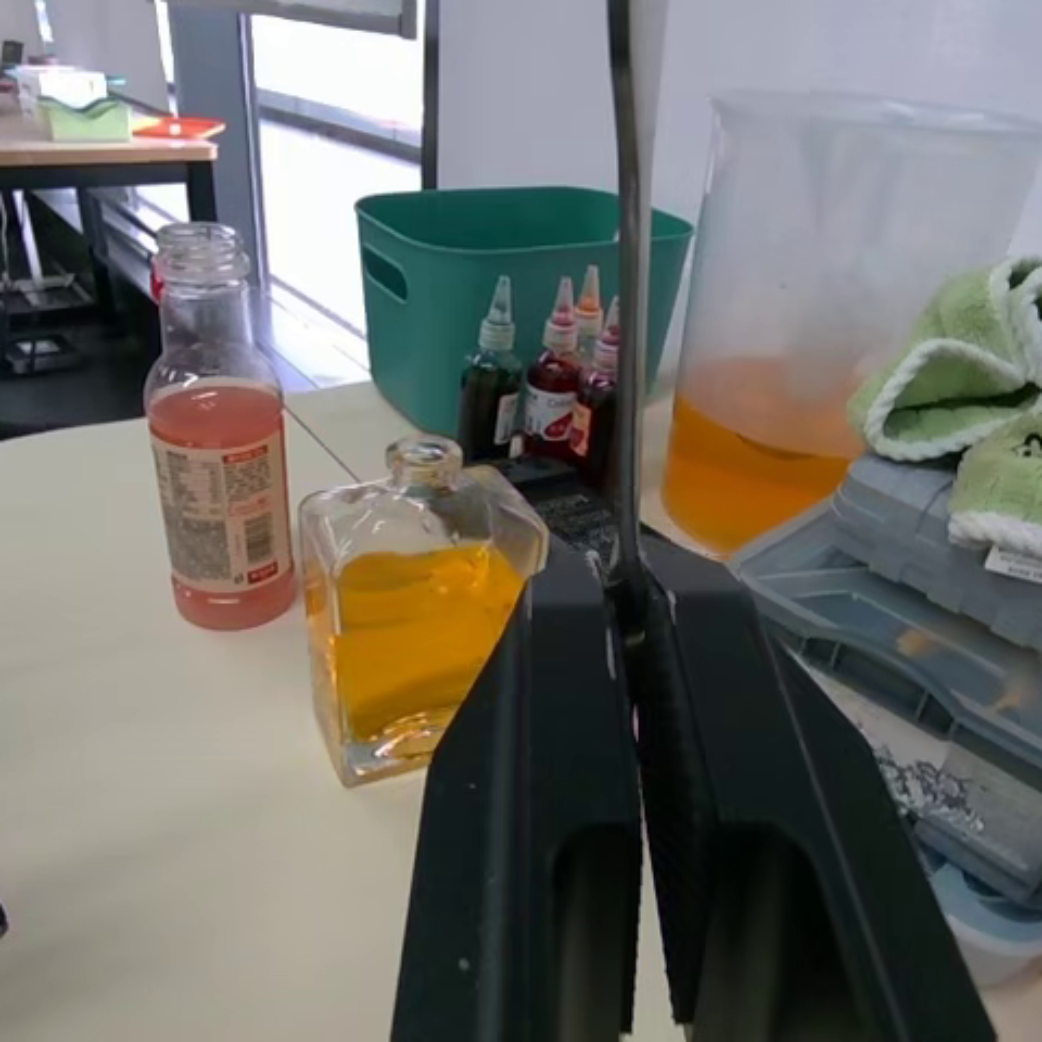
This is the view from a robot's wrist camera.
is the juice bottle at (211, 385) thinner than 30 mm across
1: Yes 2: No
2
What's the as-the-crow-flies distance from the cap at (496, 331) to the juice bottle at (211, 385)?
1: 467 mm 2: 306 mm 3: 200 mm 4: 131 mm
3
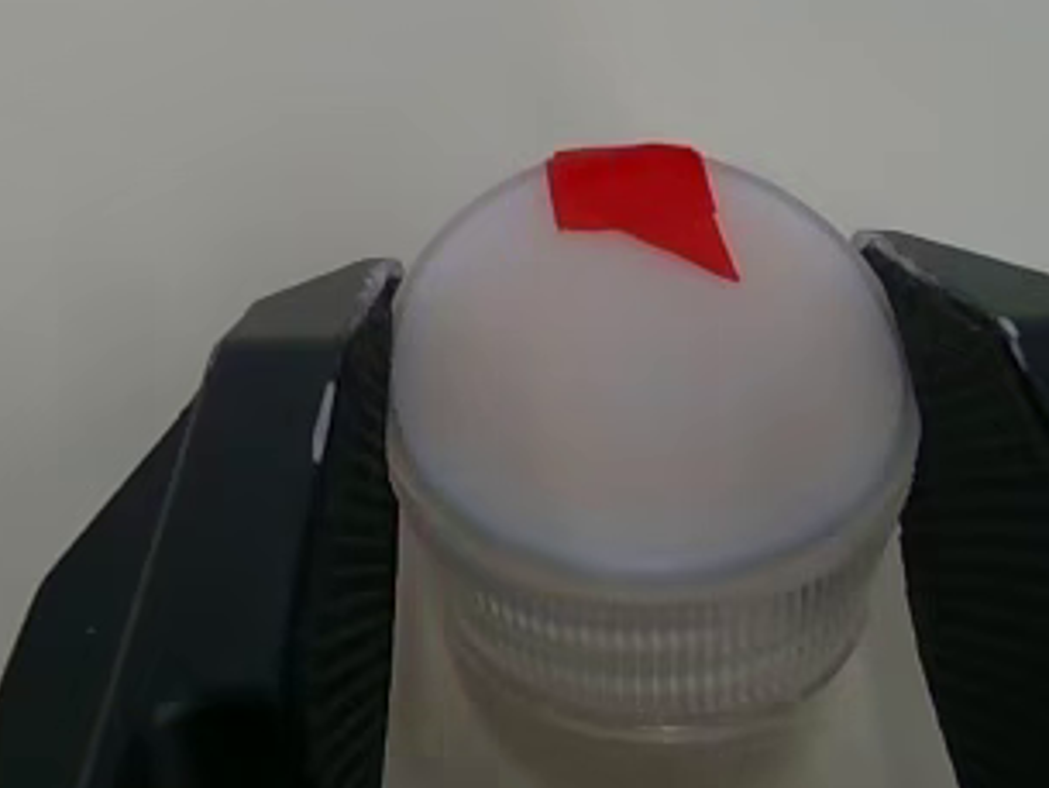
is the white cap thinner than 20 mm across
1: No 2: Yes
1
